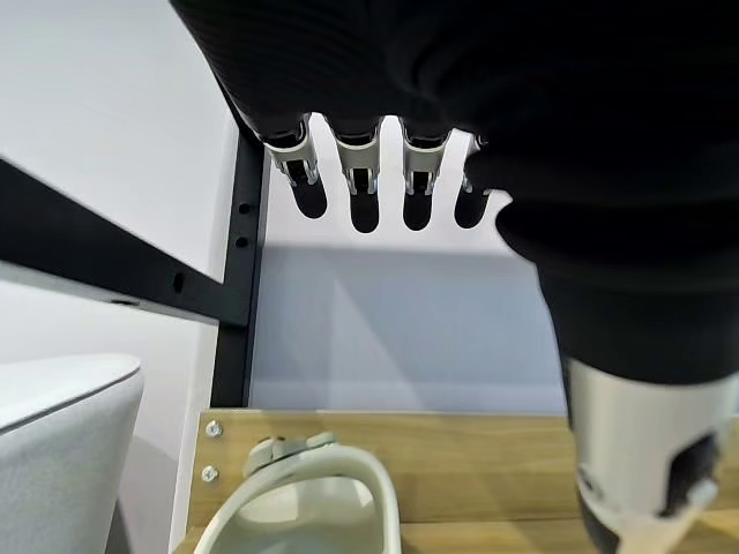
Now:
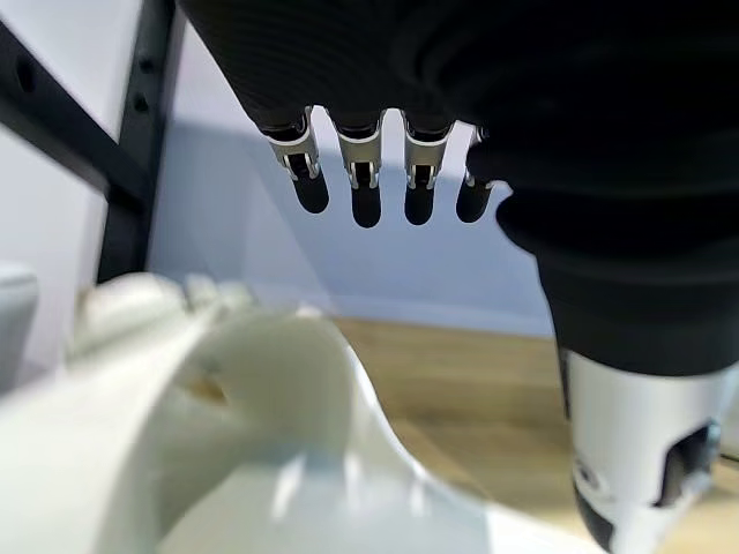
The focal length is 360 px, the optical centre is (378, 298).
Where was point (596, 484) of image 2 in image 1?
on the gripper
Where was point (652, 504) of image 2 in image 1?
on the gripper
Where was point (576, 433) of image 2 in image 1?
on the gripper
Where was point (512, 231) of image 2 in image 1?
on the gripper
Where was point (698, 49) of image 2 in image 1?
on the gripper
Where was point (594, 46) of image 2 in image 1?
on the gripper
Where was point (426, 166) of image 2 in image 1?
on the gripper
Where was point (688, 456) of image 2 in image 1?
on the gripper
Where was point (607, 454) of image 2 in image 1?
on the gripper
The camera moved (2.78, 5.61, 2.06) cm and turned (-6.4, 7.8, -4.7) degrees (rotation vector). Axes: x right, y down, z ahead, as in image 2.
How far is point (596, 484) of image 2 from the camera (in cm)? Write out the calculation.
Match in image 1: it moves with the camera, so can't triangulate
Estimated depth ≈ 9.3 cm
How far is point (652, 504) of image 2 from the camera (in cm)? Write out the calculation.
Match in image 1: it moves with the camera, so can't triangulate
Estimated depth ≈ 8.7 cm
